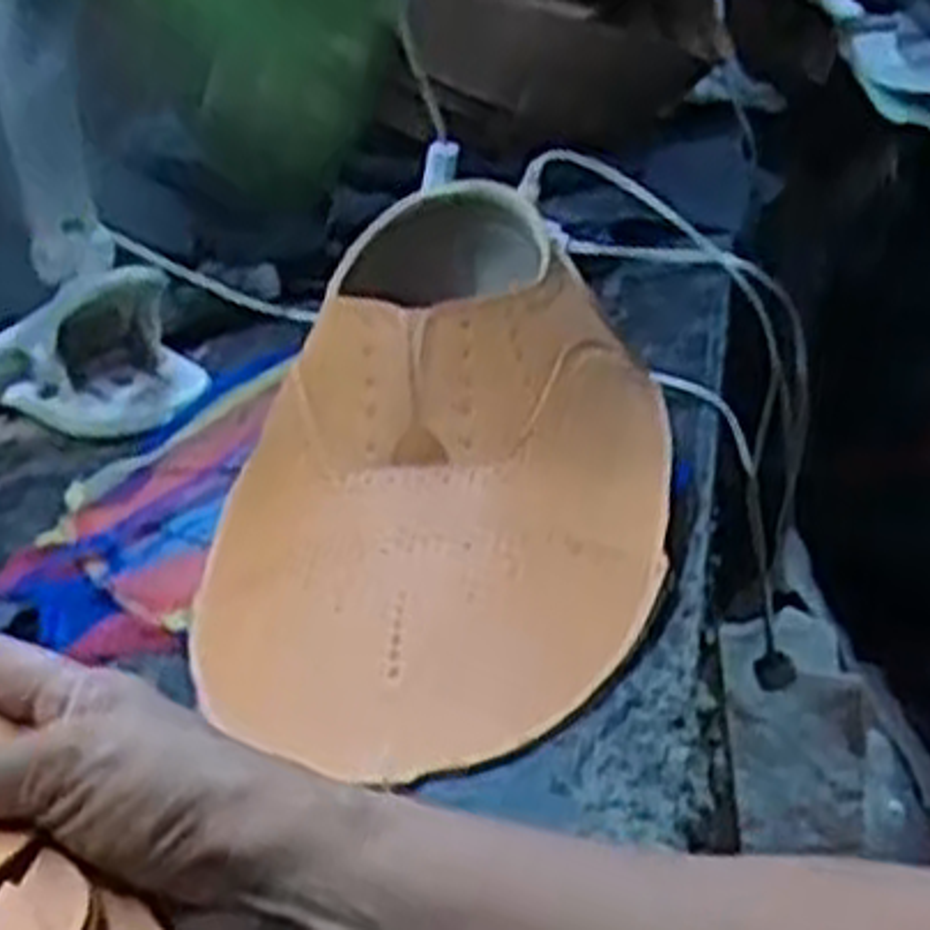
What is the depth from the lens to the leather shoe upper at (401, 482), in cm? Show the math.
Opposite edges: (427, 190), (427, 778)
Physical size across the line of sight ≈ 23.9 cm
Size in the image = 778 - 190 = 588 px
Focal length ≈ 1640 px
Distance = focal length · physical size / size in the image = 1640 · 23.9 / 588 = 66.7 cm
